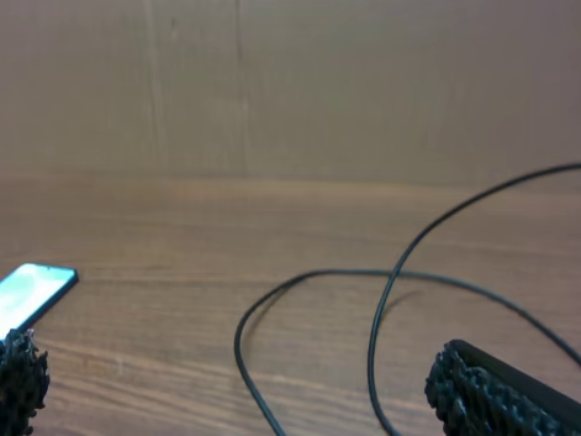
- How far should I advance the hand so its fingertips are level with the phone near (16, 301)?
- 24.3 centimetres.
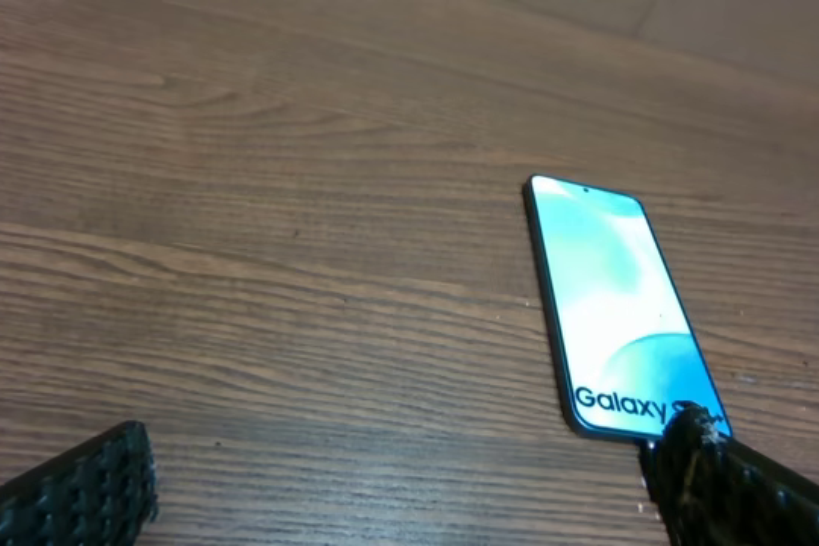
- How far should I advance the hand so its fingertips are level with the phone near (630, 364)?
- 10.8 centimetres.
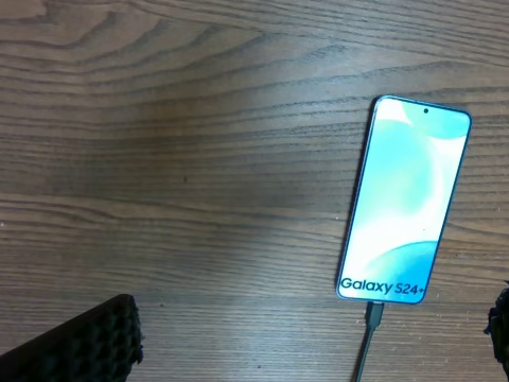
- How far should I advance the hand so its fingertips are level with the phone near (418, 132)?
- 17.0 centimetres.
